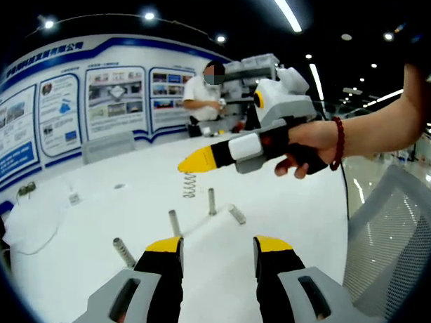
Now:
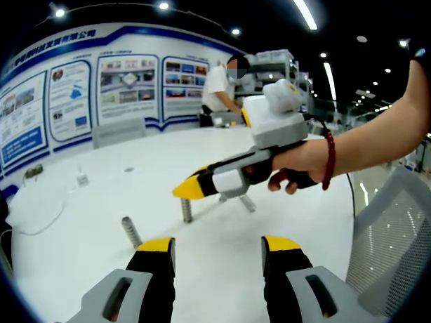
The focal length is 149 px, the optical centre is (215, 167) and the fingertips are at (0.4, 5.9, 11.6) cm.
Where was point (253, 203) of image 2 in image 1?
[243, 215]
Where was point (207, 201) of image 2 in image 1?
[197, 216]
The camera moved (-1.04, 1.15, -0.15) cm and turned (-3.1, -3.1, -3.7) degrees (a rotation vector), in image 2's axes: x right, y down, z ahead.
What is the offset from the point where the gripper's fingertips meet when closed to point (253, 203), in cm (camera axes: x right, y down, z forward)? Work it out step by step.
In image 1: (243, 215)
Lens distortion: small
Corrected for the turn = (243, 215) rotated by (3.1, 3.1, 3.7) degrees = (248, 209)
Parallax in y = 209 - 203 = 6 px, too small to triangulate
Estimated depth ≈ 27.9 cm
Right of the camera ≈ 7.4 cm
Down from the camera ≈ 6.9 cm
From the fingertips = (right, down, depth) - fingertips = (7.4, 6.9, 27.9) - (0.4, 5.9, 11.6) = (7.0, 1.0, 16.3) cm
Between the fingers? no
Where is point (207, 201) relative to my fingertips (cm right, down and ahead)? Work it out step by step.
In image 1: (197, 216)
Lens distortion: small
Corrected for the turn = (197, 216) rotated by (3.1, 3.1, 3.7) degrees = (203, 206)
Parallax in y = 206 - 201 = 5 px, too small to triangulate
Estimated depth ≈ 29.9 cm
Right of the camera = (x - centre x) · depth / focal length = (207 - 215) · 29.9 / 149 = -1.6 cm
Down from the camera = (y - centre y) · depth / focal length = (201 - 167) · 29.9 / 149 = 6.8 cm
From the fingertips = (right, down, depth) - fingertips = (-1.6, 6.8, 29.9) - (0.4, 5.9, 11.6) = (-2.0, 0.9, 18.3) cm
Between the fingers? no
